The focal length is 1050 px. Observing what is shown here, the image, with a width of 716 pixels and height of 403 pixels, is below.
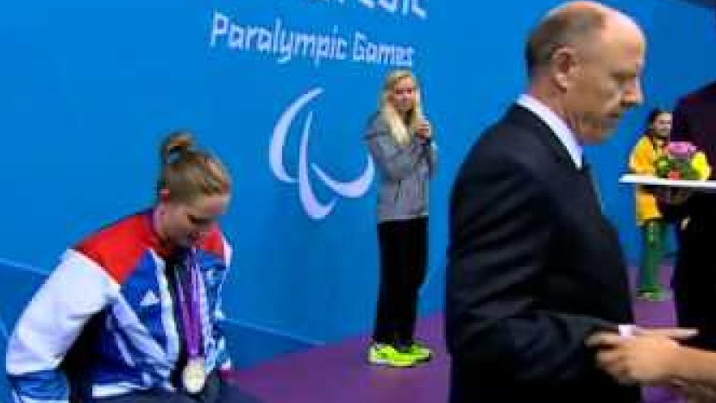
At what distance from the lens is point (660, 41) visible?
788cm

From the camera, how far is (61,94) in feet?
11.1

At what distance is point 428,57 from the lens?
17.6 feet

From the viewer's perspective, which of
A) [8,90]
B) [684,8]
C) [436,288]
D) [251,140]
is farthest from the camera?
[684,8]

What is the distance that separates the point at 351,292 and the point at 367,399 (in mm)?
1037

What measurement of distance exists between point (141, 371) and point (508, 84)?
416cm

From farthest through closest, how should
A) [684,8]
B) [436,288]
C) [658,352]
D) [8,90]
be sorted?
[684,8]
[436,288]
[8,90]
[658,352]

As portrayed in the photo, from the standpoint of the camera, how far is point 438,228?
5595 millimetres

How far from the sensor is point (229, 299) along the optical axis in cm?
423

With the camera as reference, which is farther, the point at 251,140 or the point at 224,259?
the point at 251,140

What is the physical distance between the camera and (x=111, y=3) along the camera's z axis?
11.6ft

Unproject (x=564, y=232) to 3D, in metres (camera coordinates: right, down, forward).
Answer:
(0.28, 0.04, 1.45)

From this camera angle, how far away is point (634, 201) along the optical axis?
304 inches

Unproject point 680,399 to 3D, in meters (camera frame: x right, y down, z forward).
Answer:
(0.55, 0.34, 1.80)

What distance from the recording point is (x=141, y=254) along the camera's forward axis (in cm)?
221

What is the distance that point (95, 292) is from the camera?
6.93ft

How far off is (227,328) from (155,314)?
78.7 inches

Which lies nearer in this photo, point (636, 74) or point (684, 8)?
point (636, 74)

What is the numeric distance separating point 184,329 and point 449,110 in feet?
11.3

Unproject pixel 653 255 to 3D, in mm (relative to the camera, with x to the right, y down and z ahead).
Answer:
(1798, 331, 6420)

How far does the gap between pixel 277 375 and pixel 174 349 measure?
2.05 meters

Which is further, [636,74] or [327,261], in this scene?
[327,261]

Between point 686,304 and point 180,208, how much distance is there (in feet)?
4.14
